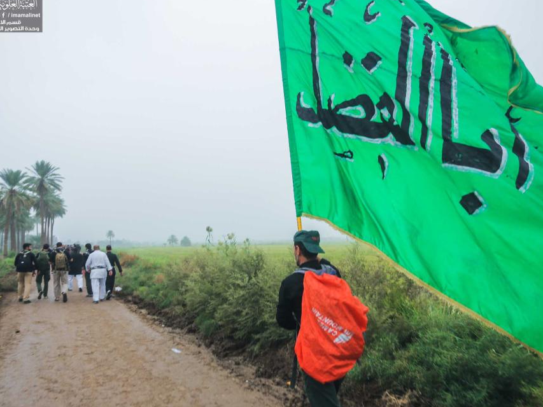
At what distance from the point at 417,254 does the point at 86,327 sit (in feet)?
24.6

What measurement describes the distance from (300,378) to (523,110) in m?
4.00

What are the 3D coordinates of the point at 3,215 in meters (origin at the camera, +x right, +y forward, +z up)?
(-38.89, 49.49, -1.84)

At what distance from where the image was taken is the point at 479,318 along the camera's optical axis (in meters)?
2.18

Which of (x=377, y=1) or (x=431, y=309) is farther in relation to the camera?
(x=431, y=309)

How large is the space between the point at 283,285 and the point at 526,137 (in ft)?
6.95

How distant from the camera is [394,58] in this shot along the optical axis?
3.03 meters

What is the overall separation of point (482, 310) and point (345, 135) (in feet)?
5.34

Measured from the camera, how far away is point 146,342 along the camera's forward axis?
21.6 ft

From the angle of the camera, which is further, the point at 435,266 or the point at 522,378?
the point at 522,378

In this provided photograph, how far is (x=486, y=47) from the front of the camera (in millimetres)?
2990

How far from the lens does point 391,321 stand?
15.6 ft

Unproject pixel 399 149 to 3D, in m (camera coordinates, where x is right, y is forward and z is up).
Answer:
(1.01, 2.85, 0.43)

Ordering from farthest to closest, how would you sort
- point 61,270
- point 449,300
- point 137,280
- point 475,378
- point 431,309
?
1. point 137,280
2. point 61,270
3. point 431,309
4. point 475,378
5. point 449,300

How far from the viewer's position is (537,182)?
2.44m

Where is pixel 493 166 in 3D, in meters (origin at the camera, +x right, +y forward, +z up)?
(1.55, 2.54, 0.25)

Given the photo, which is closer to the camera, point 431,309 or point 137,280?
point 431,309

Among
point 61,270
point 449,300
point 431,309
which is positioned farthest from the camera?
point 61,270

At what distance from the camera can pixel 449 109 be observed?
275 cm

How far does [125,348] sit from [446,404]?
5157 millimetres

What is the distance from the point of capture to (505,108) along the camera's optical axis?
278 centimetres

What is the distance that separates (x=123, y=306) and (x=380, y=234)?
9832 mm

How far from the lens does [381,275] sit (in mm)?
5900
